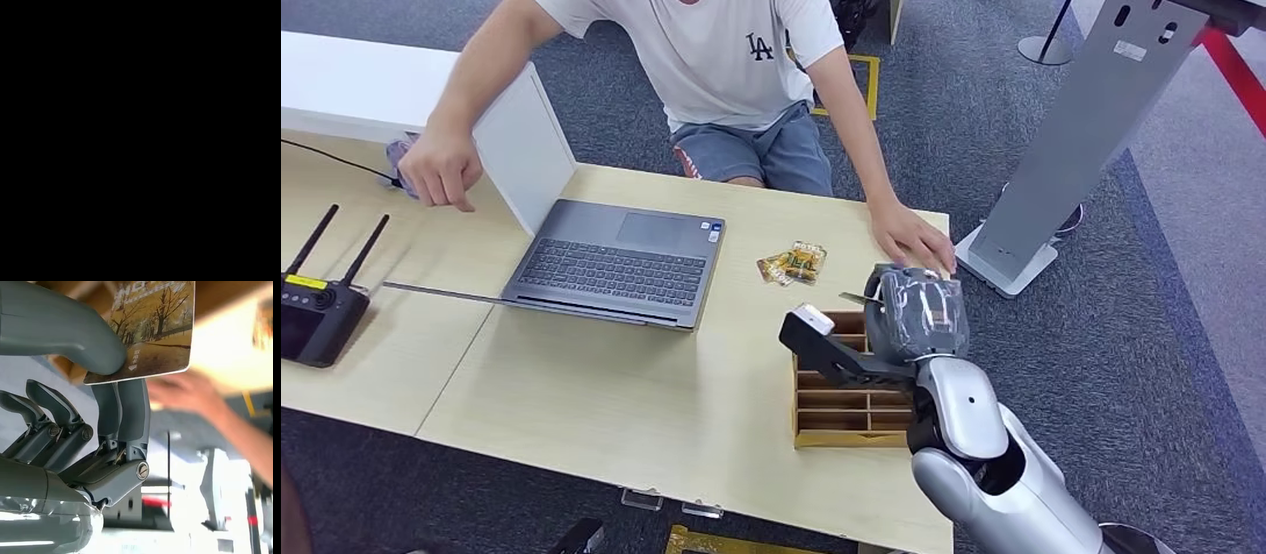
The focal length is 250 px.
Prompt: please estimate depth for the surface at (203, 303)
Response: 6.1 inches

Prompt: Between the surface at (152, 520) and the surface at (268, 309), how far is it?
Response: 34.5 inches

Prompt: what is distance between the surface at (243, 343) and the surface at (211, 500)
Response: 84.7 inches

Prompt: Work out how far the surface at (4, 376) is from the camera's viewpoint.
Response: 58.1 inches

